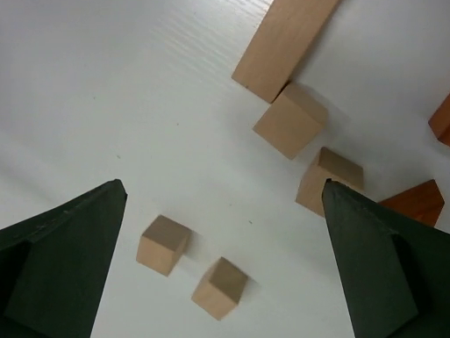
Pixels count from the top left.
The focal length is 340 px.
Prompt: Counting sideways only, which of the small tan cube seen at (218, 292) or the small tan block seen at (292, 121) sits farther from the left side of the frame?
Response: the small tan block

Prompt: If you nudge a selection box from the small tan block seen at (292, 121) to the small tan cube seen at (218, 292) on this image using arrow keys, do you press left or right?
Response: left

